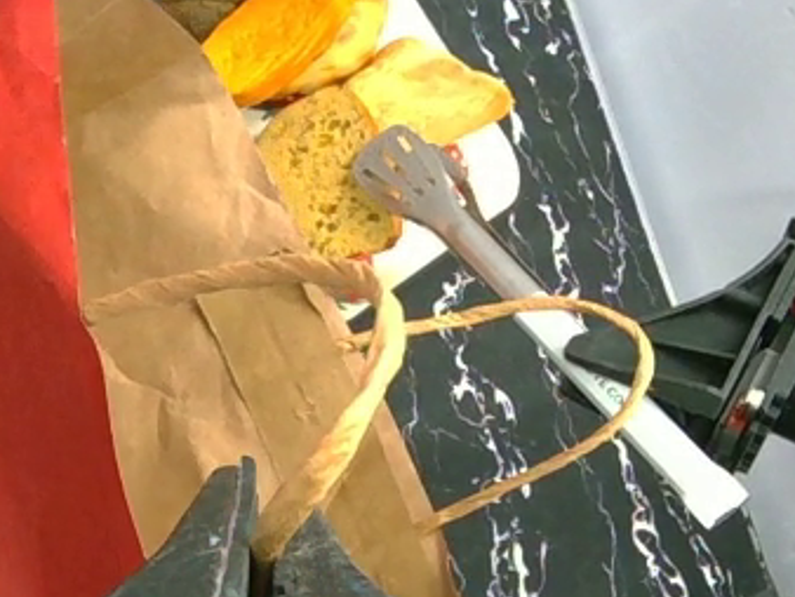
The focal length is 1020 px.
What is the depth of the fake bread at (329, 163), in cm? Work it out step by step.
Physical size ≈ 10.4 cm
Edge pixels: (299, 102), (373, 252)
Size in pixels = sqrt((373 - 299)^2 + (252 - 102)^2) = 167 px
Depth = focal length * physical size / size in pixels = 1020 * 10.4 / 167 = 63.5 cm
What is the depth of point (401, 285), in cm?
69.5
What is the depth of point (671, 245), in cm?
86.4
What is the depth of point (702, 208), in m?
0.85
